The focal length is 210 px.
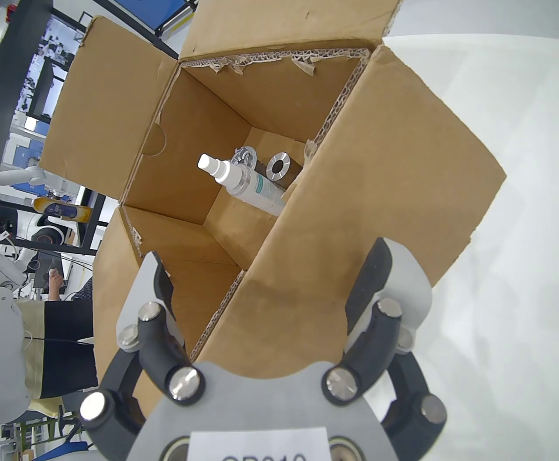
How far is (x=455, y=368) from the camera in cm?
17.7

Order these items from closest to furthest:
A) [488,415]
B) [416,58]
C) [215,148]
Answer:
[488,415] → [416,58] → [215,148]

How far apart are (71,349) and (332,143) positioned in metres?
1.04

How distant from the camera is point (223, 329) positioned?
133mm

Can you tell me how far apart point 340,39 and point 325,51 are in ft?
0.04

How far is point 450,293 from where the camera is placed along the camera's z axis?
7.42 inches

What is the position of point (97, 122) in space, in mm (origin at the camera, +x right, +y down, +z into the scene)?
(-257, -156, 286)

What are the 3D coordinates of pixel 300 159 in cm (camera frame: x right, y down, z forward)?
(3.8, -10.8, 32.2)

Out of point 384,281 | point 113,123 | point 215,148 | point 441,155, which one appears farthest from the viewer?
point 215,148

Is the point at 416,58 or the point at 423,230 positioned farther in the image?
the point at 416,58

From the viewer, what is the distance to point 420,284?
79 mm

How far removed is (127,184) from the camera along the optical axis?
1.084ft

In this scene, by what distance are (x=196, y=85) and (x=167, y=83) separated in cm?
4.1

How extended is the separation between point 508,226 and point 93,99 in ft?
1.65

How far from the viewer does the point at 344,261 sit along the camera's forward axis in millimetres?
136

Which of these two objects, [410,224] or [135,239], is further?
[135,239]

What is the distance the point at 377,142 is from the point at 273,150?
0.897 ft

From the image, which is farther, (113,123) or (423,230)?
(113,123)

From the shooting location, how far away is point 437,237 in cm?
14.8

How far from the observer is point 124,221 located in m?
0.30

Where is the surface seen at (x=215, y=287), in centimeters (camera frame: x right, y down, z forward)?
(-7.6, 7.1, 26.7)

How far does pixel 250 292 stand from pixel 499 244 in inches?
8.48

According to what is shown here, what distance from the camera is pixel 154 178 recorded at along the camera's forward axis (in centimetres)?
34.7
